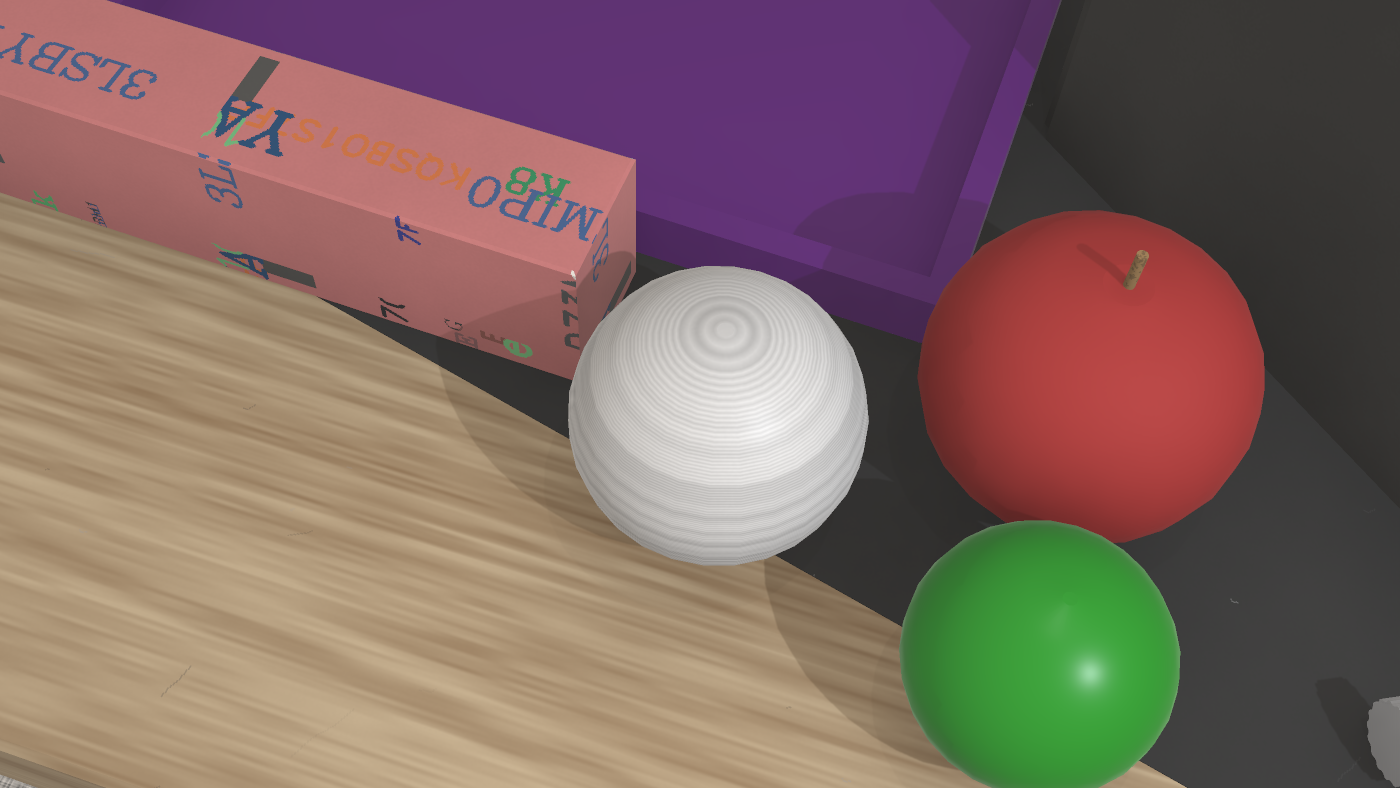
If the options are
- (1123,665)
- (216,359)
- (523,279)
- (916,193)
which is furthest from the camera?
(916,193)

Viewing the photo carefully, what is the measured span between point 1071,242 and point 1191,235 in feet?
0.279

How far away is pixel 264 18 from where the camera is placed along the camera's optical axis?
1.447ft

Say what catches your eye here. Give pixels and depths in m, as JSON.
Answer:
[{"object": "ball", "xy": [1039, 657], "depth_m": 0.287}]

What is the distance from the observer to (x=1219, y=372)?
312mm

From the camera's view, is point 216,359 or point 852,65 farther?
point 852,65

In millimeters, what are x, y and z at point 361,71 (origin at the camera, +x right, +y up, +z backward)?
(-97, 92, -431)

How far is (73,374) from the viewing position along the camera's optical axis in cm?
37.7

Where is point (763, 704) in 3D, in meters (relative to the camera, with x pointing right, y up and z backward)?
(0.014, -0.069, -0.337)

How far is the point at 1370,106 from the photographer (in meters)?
0.323

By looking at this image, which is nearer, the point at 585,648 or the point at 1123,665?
the point at 1123,665

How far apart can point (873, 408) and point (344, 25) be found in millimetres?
194

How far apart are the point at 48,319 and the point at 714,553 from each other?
18.9cm

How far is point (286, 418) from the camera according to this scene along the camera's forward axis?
1.221 feet

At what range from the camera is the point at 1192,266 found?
0.322 metres

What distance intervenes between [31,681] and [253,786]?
0.057m

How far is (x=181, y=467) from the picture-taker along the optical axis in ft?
1.193

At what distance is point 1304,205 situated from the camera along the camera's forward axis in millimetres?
353
